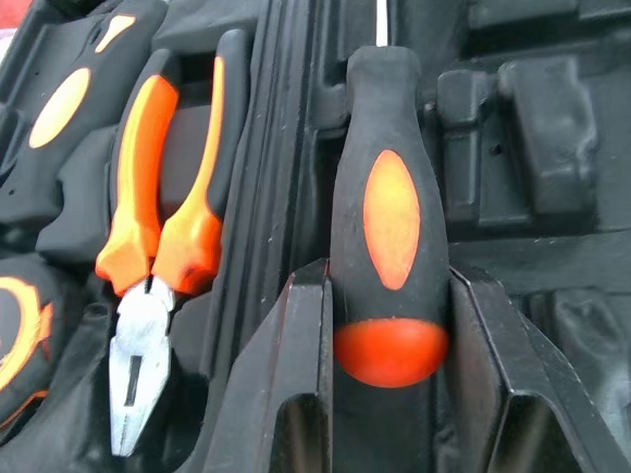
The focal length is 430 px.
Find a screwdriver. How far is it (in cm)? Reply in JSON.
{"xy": [387, 237], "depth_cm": 8.4}
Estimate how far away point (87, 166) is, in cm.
16.3
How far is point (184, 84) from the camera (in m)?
0.18
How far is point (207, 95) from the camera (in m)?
0.17
